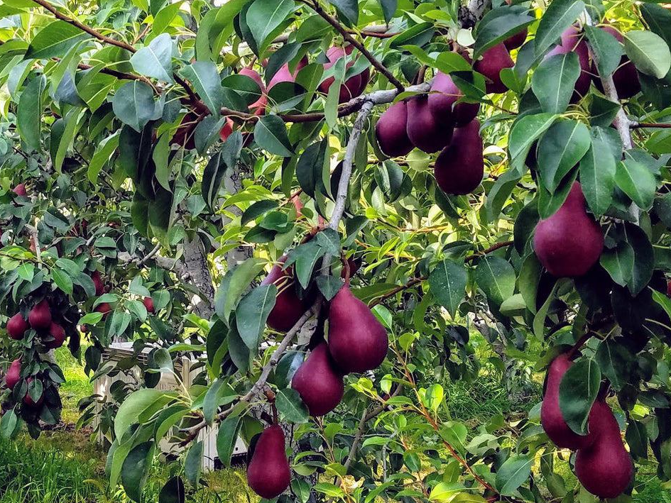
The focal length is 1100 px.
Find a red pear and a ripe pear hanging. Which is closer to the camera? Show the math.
Red pear: pixel (569, 238), depth ~ 97.8 cm
Ripe pear hanging: pixel (603, 456), depth ~ 111.4 cm
Depths: 97.8 < 111.4
Answer: red pear
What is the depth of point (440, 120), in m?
1.153
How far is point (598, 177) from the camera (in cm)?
91.5
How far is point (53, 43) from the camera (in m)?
1.095
